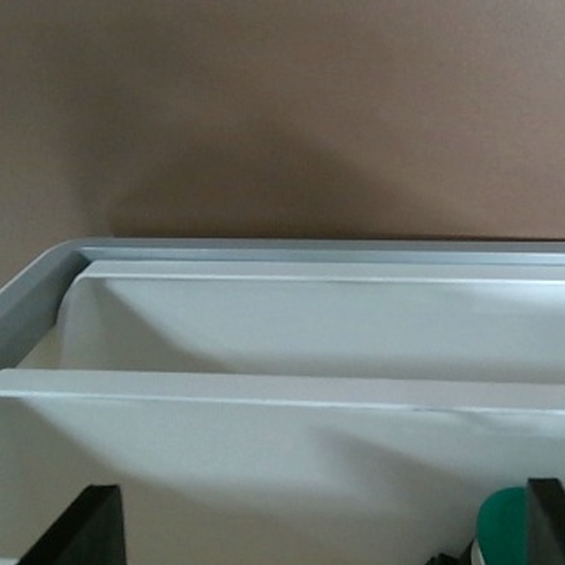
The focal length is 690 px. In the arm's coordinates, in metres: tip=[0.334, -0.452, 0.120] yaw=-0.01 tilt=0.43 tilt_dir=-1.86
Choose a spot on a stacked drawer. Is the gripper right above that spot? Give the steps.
Stacked drawer: at (403, 417)
Where the gripper would land: (348, 411)
Offset right in the picture ≈ 0.016 m
Offset up in the picture ≈ -0.001 m
Picture right, in the arm's axes = (cos(yaw), sin(yaw)) = (cos(-0.01), sin(-0.01)) = (1.000, -0.010)
Picture up, in the arm's axes = (-sin(yaw), cos(yaw)) = (0.010, 1.000)
Move = offset right × picture right + offset up × picture up = 0.016 × (1.000, -0.010) + (-0.001) × (0.010, 1.000) = (0.016, -0.001) m
New position = tip + move = (0.334, -0.452) + (0.016, -0.001) = (0.350, -0.453) m
Distance to move = √(0.016² + (-0.001)²) = 0.016 m
Lined up (within 0.02 m)? 0.016 < 0.02, so yes
